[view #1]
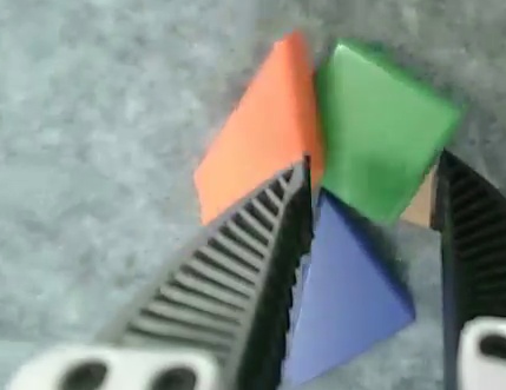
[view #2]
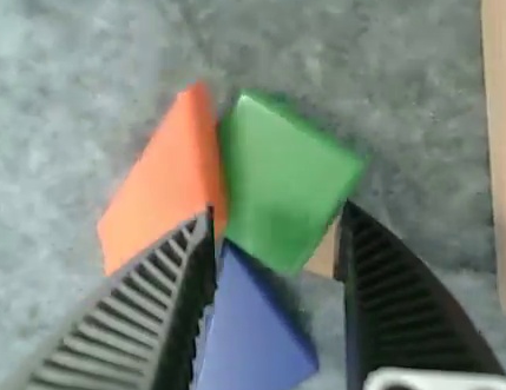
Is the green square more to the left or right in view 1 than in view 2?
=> right
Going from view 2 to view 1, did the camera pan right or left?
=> left
